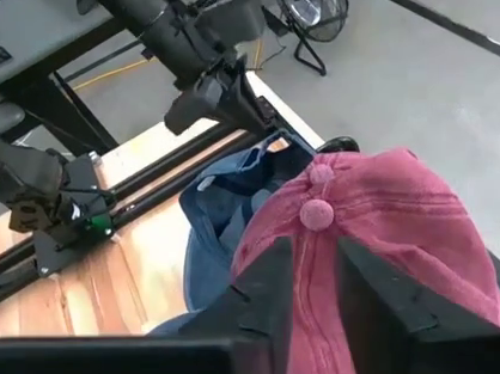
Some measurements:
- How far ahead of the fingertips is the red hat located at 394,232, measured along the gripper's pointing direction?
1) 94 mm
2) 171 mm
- 1
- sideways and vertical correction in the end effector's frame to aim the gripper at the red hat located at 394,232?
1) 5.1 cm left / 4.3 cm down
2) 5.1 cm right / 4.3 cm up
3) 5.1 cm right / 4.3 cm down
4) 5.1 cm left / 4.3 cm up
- 3
